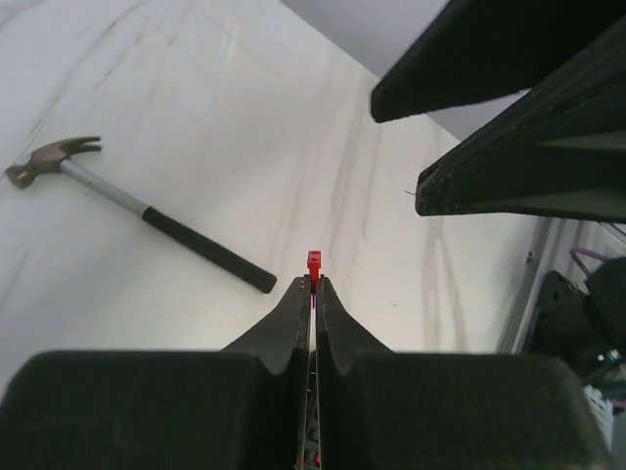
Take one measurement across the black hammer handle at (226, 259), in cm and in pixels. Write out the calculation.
Actual size ≈ 13.4 cm
Edges: (144, 212), (273, 286)
Size in pixels = √((273 - 144)² + (286 - 212)²) = 149 px
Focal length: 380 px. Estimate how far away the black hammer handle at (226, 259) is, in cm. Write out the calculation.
Distance = focal length × actual size / size in pixels = 380 × 13.4 / 149 = 34.2 cm
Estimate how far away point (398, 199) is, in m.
0.494
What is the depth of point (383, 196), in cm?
48.7
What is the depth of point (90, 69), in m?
0.427
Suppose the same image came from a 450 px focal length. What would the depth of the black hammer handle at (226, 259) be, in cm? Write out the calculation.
Distance = focal length × actual size / size in pixels = 450 × 13.4 / 149 = 40.5 cm
